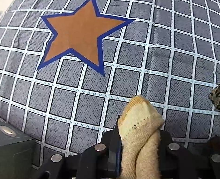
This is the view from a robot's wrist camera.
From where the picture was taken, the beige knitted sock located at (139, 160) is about 2.9 inches away.
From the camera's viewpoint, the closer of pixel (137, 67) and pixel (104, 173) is pixel (104, 173).
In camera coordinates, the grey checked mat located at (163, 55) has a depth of 7.5 inches.
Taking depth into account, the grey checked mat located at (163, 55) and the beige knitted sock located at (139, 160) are 6.3 inches apart.
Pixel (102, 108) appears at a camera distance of 7.2 inches.
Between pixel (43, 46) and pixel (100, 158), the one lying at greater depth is pixel (43, 46).
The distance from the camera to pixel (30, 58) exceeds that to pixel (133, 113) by 4.4 inches.
